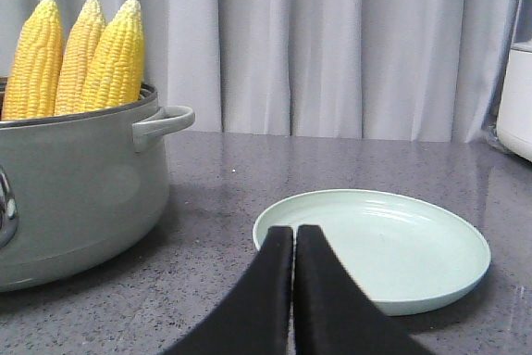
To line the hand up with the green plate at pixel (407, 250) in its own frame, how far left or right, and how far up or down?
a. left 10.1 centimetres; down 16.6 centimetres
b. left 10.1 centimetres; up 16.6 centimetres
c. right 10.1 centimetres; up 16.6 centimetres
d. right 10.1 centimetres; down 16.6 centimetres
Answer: d
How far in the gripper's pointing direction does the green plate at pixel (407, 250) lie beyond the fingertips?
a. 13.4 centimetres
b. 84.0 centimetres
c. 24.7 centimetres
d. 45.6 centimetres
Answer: c
